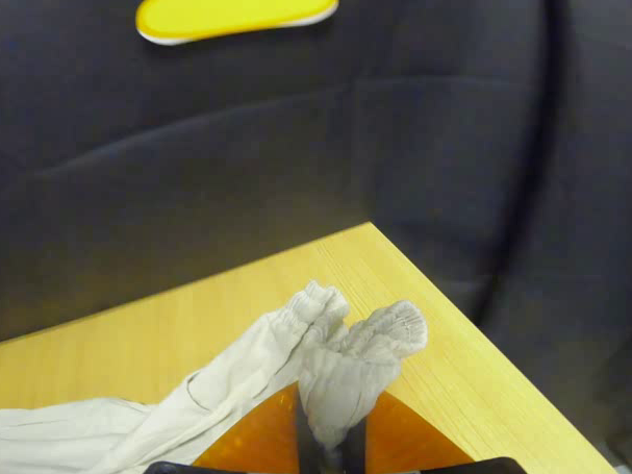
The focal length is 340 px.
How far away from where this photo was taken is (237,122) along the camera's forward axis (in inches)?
11.89

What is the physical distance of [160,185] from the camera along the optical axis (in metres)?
0.305

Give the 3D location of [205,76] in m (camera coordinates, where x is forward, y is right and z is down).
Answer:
(0.259, -0.102, -0.166)

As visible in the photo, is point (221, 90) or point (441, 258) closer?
point (221, 90)

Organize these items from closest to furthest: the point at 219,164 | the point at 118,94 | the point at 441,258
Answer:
the point at 118,94
the point at 219,164
the point at 441,258

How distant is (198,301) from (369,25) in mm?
398

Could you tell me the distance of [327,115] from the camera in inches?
13.14

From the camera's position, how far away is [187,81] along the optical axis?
0.256 metres

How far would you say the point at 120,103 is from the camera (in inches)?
9.44

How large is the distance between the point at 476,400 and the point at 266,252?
29.7cm

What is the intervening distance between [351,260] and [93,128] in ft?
1.067

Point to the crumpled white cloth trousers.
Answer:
(97, 452)

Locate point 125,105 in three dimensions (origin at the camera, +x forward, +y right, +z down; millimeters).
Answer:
(244, -174, -135)

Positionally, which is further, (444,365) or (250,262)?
(250,262)

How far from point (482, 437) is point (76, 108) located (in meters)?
0.461

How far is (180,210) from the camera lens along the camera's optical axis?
0.328 metres

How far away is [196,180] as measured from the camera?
0.319m

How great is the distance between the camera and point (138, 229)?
1.044 ft
